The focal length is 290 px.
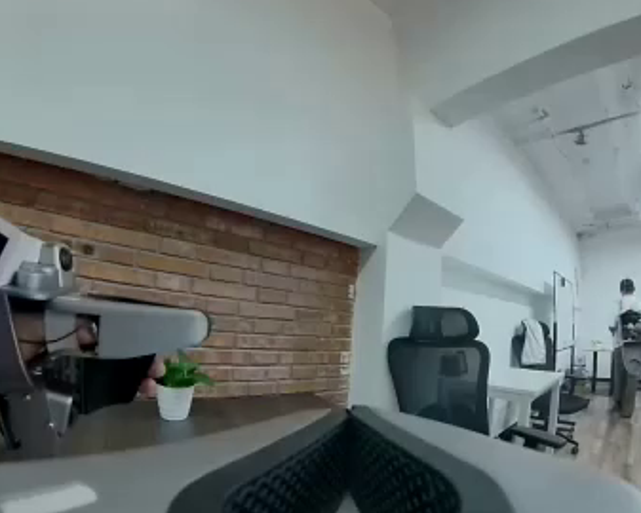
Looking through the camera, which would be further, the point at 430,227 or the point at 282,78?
the point at 430,227

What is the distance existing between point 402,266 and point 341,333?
16.01 inches

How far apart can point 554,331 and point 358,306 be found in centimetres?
258.5

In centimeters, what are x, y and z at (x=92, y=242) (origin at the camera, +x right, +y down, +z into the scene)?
(-70.6, -4.8, 77.6)

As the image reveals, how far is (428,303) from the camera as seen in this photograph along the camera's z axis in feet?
4.32

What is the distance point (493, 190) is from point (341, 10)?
175.0 cm

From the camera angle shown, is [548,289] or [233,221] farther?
[548,289]

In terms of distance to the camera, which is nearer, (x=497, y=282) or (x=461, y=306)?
(x=461, y=306)

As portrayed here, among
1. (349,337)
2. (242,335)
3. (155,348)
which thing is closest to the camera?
(155,348)

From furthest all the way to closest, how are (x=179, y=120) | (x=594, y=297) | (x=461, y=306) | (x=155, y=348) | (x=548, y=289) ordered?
(x=594, y=297) → (x=548, y=289) → (x=461, y=306) → (x=179, y=120) → (x=155, y=348)

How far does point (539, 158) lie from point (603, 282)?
2.68m

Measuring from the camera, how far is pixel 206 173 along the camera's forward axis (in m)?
0.87

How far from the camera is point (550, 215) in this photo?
313.7 centimetres

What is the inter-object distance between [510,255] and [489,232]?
41.4 cm

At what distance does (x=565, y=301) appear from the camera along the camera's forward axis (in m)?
2.71

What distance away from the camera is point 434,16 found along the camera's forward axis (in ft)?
4.36

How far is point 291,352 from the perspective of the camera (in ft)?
3.63

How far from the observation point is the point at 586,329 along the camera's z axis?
347.3 cm

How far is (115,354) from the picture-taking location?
0.15m

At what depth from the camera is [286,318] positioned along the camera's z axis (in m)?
1.11

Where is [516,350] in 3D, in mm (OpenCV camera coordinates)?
(1871, 907, 2297)

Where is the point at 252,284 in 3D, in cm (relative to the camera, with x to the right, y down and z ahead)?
(-25.5, 10.1, 105.7)

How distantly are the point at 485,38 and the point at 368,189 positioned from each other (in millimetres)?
941
